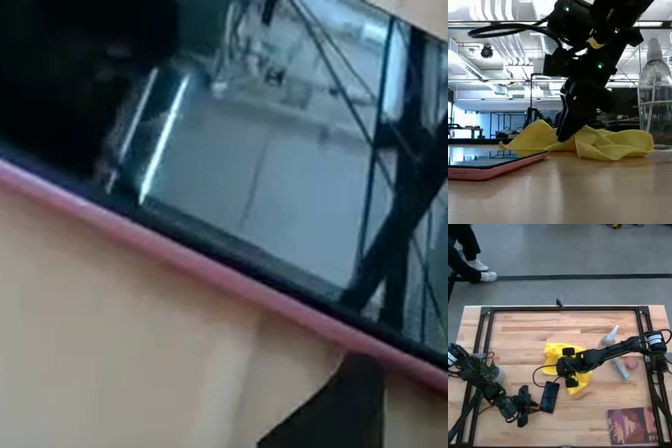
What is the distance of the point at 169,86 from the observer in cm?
13.5

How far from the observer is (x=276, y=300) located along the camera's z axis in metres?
0.116

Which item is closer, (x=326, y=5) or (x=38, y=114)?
(x=38, y=114)

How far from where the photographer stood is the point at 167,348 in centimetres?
11.5

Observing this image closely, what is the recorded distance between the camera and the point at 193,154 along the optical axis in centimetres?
12.7

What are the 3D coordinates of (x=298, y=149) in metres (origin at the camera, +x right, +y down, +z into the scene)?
(0.014, -0.014, 0.132)

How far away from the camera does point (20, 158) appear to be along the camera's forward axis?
120 millimetres

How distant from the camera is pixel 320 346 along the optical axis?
119 millimetres

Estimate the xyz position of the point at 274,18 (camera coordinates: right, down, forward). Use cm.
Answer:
(1.1, -4.2, 15.0)

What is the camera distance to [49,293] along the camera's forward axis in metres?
0.118

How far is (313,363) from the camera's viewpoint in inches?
4.60

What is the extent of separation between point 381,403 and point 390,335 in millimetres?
23

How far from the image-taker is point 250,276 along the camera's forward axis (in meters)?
0.115

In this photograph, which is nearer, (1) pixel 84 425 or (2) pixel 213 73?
(1) pixel 84 425

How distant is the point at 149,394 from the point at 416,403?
4.4 cm

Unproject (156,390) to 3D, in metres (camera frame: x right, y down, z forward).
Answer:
(-0.010, 0.025, 0.111)

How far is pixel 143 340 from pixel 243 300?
1.8 cm

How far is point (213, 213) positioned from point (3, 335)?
0.036m

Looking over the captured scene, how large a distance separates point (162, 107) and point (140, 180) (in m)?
0.017

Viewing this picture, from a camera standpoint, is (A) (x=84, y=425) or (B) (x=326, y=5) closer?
(A) (x=84, y=425)
